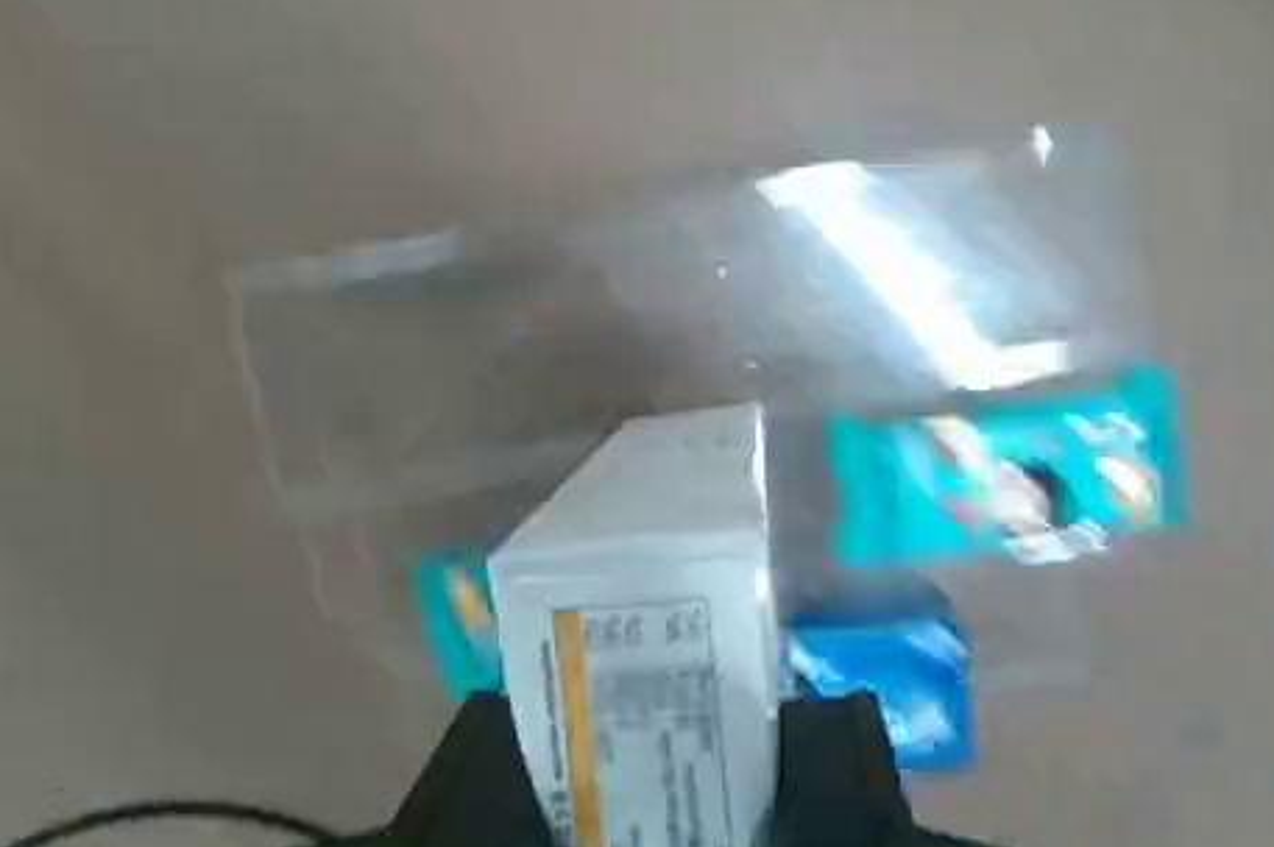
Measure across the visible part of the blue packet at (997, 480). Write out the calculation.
Real size ≈ 12.0 cm
Edge pixels: (842, 508), (1177, 450)
Size in pixels = √((1177 − 842)² + (508 − 450)²) = 340 px
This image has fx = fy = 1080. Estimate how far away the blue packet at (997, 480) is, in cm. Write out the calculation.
Depth = focal length × real size / size in pixels = 1080 × 12.0 / 340 = 38.1 cm
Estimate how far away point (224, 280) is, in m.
0.50
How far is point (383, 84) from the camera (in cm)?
48.3
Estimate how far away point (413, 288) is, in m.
0.50
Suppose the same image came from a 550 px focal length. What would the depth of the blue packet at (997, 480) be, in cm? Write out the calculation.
Depth = focal length × real size / size in pixels = 550 × 12.0 / 340 = 19.4 cm
